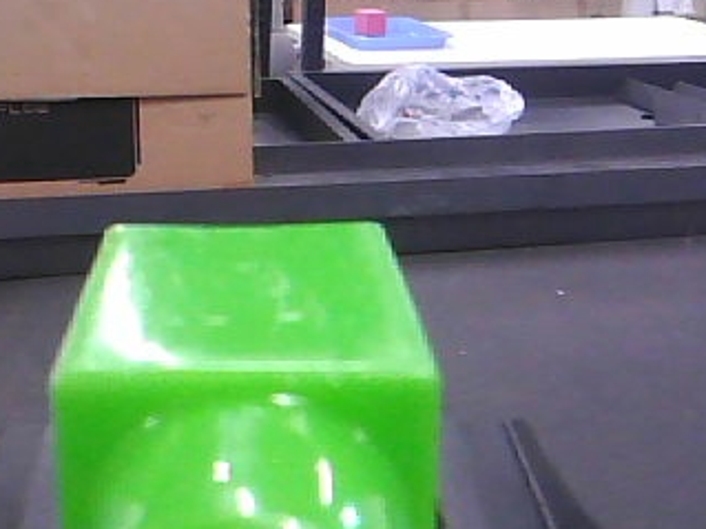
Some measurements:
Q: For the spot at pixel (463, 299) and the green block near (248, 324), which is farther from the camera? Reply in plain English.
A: For the spot at pixel (463, 299) versus the green block near (248, 324), the deeper object is the spot at pixel (463, 299).
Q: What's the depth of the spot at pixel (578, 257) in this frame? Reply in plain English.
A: The scene depth at the spot at pixel (578, 257) is 1.057 m.
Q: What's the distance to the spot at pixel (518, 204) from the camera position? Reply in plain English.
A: The spot at pixel (518, 204) lies at roughly 1.073 m from the camera.
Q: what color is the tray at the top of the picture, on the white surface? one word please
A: blue
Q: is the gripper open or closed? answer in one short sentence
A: i can't tell for sure, since the gripper's jaws aren't clearly visible.
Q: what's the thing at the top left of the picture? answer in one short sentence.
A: it's a brown cardboard box.
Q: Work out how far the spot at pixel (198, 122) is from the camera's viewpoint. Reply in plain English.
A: From the lens, the spot at pixel (198, 122) is about 0.972 m away.
